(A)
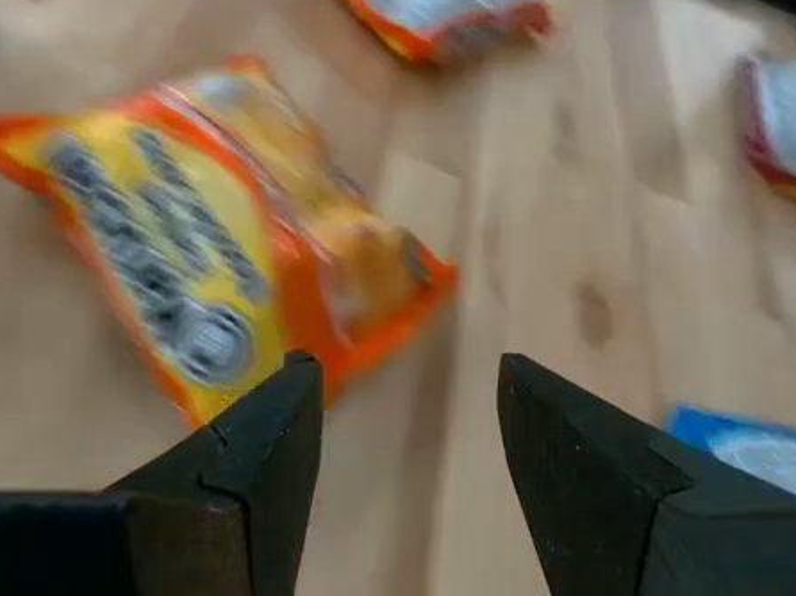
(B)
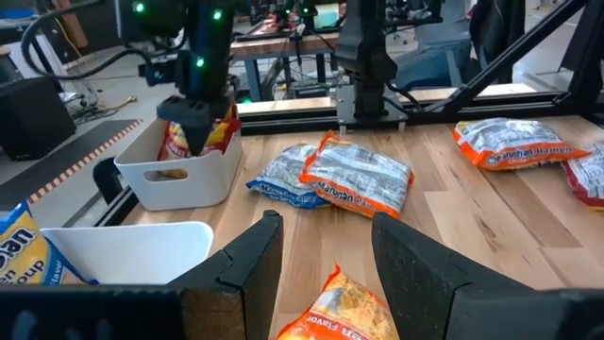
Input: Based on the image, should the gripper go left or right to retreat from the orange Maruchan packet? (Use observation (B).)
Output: left
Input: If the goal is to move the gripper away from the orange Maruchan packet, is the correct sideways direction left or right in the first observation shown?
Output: right
